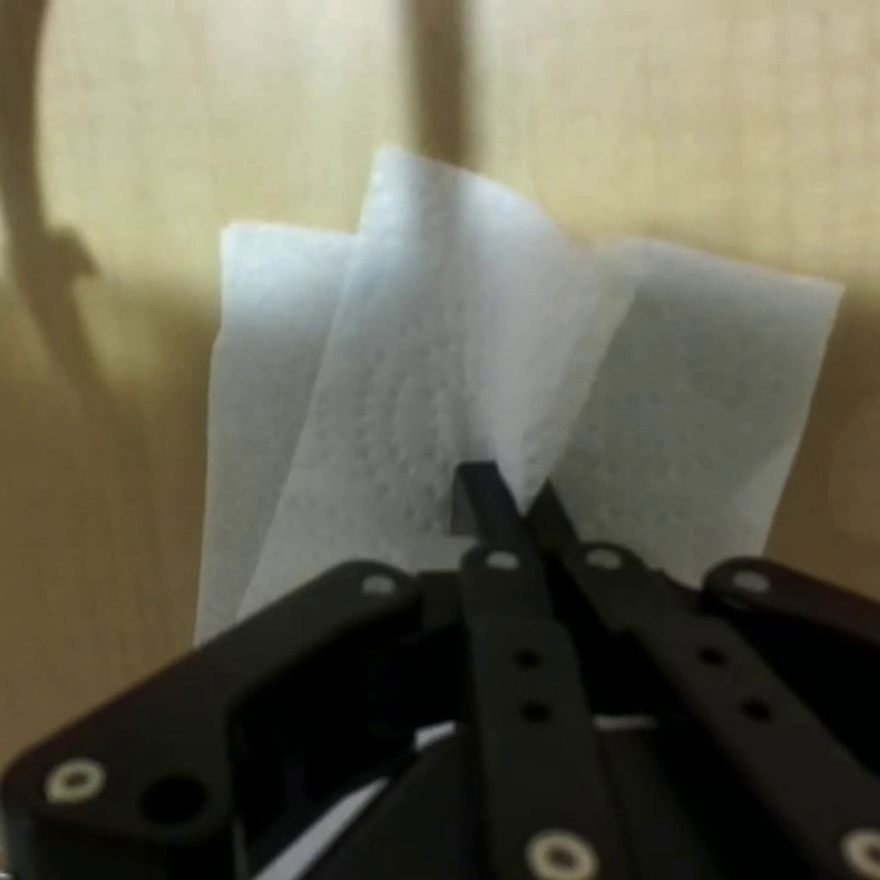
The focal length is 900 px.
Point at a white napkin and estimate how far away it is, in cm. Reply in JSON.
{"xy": [463, 309], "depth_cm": 16.9}
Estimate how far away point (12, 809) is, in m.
0.081
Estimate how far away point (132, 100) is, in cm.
17.2
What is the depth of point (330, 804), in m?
0.114
